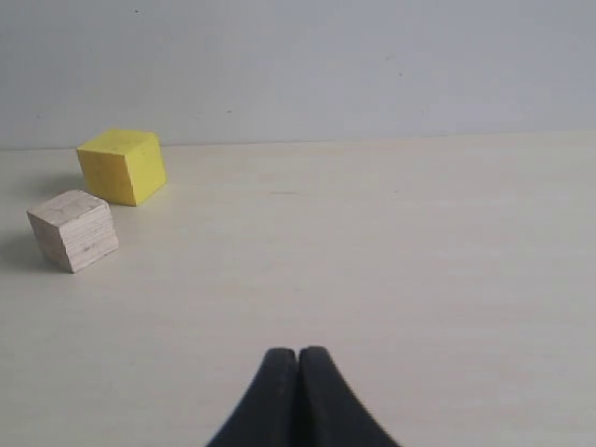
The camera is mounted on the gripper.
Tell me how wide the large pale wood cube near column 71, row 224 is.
6.9 cm.

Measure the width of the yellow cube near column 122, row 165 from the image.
8.2 cm.

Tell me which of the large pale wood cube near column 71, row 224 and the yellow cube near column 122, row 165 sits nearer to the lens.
The large pale wood cube.

